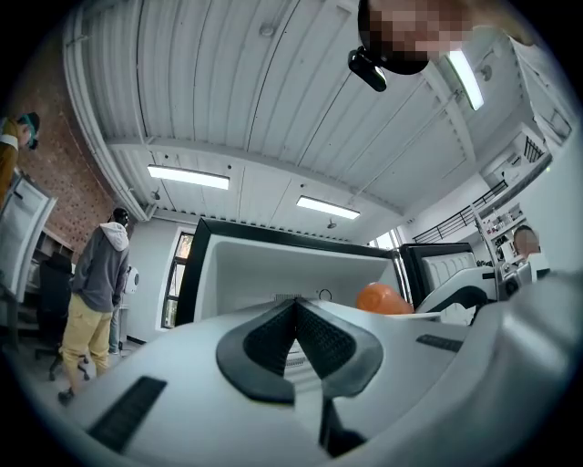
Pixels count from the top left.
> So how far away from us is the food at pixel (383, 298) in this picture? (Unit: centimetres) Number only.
11.0
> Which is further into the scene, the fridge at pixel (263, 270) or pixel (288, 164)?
pixel (288, 164)
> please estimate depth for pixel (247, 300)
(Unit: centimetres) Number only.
31.2
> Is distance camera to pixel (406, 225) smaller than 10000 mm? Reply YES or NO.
YES.
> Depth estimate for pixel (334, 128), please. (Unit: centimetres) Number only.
138.5
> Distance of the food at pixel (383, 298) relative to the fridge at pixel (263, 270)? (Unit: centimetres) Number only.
20.5
